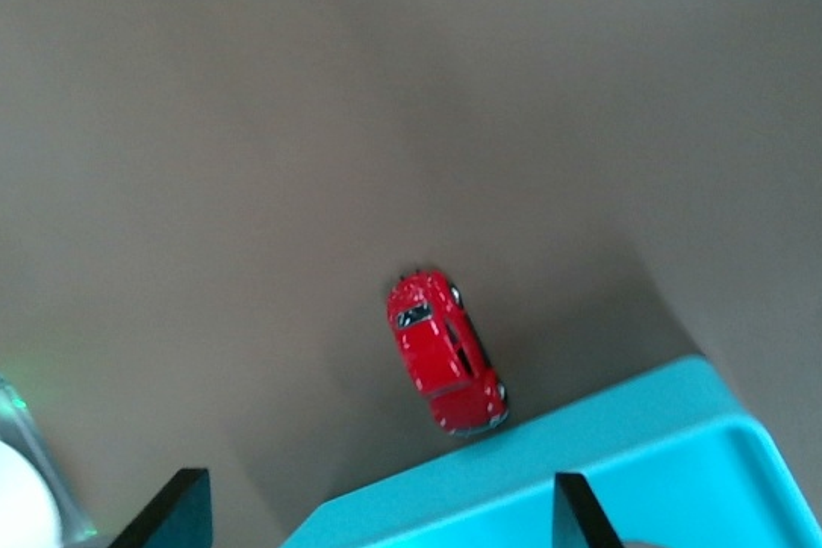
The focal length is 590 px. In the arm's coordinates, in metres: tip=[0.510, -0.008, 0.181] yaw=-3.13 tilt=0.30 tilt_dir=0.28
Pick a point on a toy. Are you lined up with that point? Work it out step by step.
Toy: pixel (445, 351)
Spot straight below the gripper: (493, 318)
Gap right in the image: about -0.022 m
Gap up in the image: about -0.016 m
Image right, in the arm's axes = (cos(yaw), sin(yaw)) = (cos(-3.13), sin(-3.13)) = (-1.000, -0.012)
Image up, in the arm's axes = (-sin(yaw), cos(yaw)) = (0.012, -1.000)
Move = gap right * image right + gap up * image up = -0.022 * (-1.000, -0.012) + (-0.016) * (0.012, -1.000) = (0.022, 0.016) m
New position = tip + move = (0.510, -0.008) + (0.022, 0.016) = (0.532, 0.008) m
Distance to move = sqrt(0.022^2 + 0.016^2) = 0.027 m
Lined up (within 0.02 m)? 0.027 >= 0.02, so no
